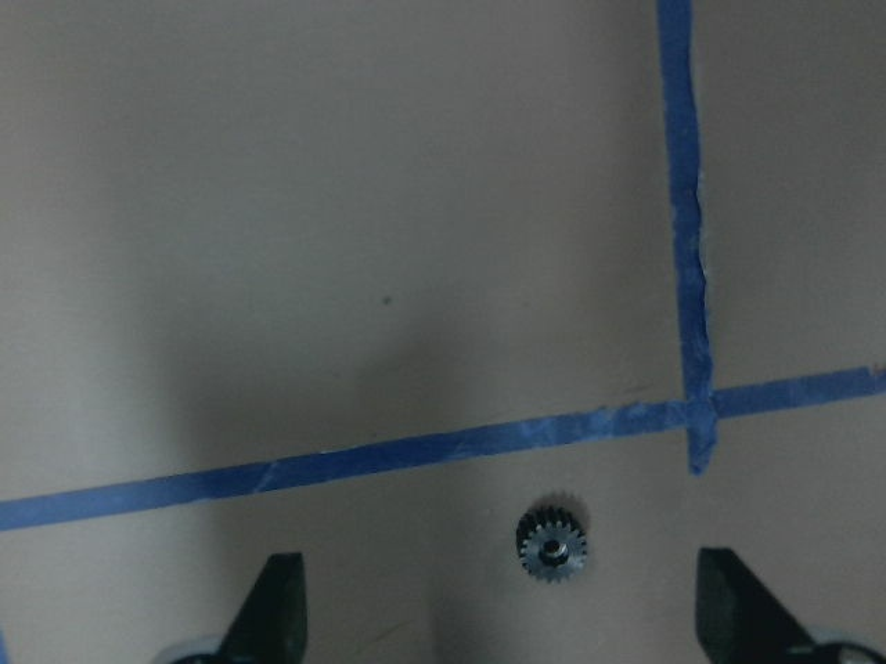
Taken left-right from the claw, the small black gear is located 2.1 cm right.
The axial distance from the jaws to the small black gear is 4.4 cm.
